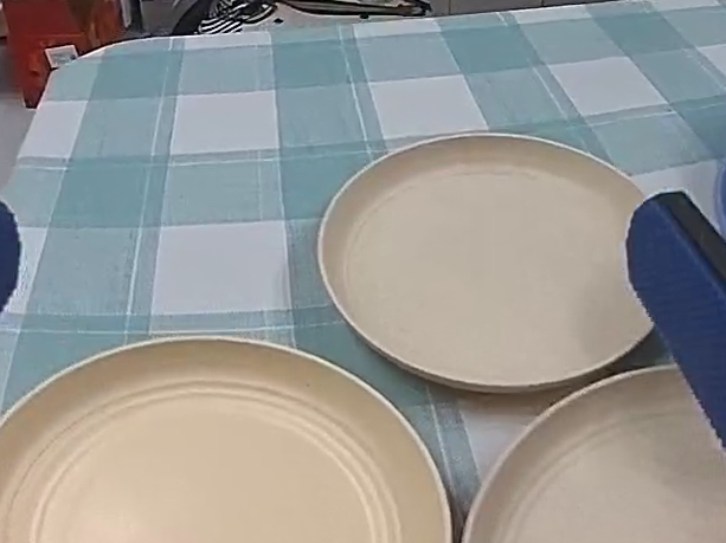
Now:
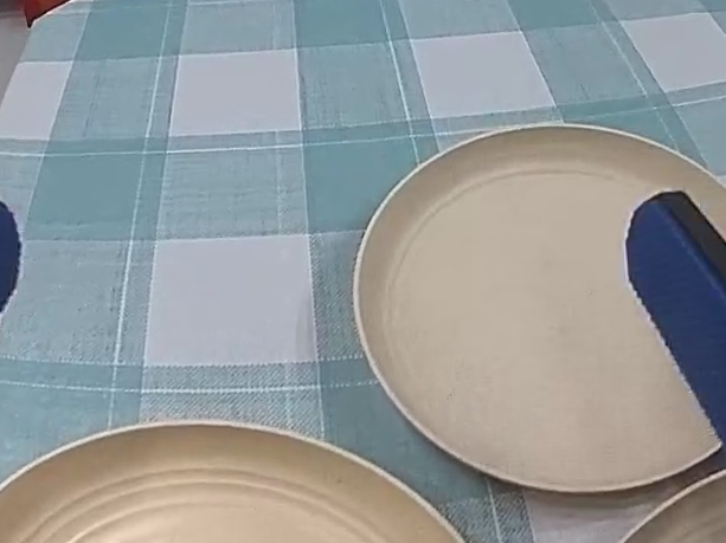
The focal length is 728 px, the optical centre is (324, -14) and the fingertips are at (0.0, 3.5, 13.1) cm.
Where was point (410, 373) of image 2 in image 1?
[367, 313]
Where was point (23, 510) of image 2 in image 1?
[49, 417]
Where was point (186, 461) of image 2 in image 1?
[185, 376]
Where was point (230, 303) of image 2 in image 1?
[219, 270]
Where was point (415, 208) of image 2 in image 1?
[369, 196]
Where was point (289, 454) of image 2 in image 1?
[267, 365]
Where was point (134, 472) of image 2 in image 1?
[142, 386]
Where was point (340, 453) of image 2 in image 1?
[310, 358]
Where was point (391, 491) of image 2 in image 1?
[352, 388]
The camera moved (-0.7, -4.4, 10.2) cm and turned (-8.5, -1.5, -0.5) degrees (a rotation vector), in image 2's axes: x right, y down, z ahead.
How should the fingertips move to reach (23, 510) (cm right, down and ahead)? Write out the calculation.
Match in image 1: (49, 417)
Lens distortion: too large to triangulate
Estimated depth ≈ 20.0 cm
Right of the camera ≈ -11.2 cm
Down from the camera ≈ 19.4 cm
From the fingertips = (right, down, depth) - fingertips = (-11.2, 19.4, 20.0) - (0.0, 3.5, 13.1) = (-11.2, 15.9, 6.9) cm
Between the fingers? no
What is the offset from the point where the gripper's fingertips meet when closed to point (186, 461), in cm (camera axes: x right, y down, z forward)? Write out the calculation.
Match in image 1: (185, 376)
Lens distortion: too large to triangulate
Estimated depth ≈ 22.9 cm
Right of the camera ≈ -5.2 cm
Down from the camera ≈ 18.0 cm
From the fingertips = (right, down, depth) - fingertips = (-5.2, 18.0, 22.9) - (0.0, 3.5, 13.1) = (-5.2, 14.5, 9.8) cm
Between the fingers? no
